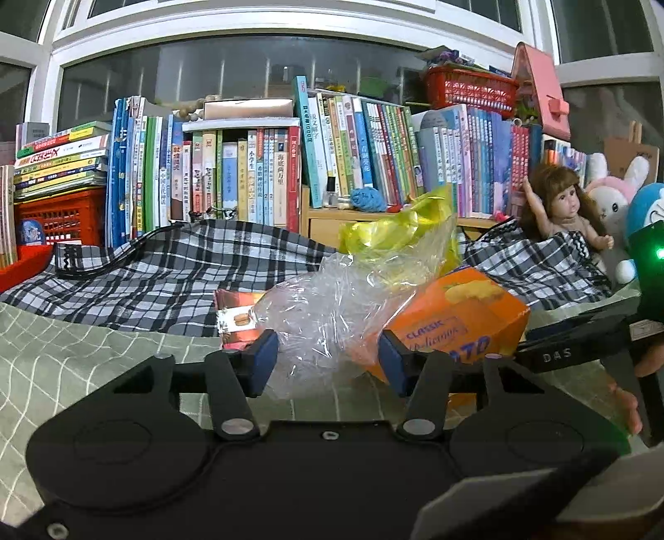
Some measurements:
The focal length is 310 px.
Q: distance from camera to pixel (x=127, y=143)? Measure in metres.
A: 0.412 m
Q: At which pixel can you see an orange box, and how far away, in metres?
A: (x=469, y=308), 0.188 m
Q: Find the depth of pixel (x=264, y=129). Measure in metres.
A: 0.488 m
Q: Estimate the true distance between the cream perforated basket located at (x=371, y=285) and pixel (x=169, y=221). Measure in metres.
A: This photo doesn't show any cream perforated basket.
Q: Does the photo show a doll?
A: Yep
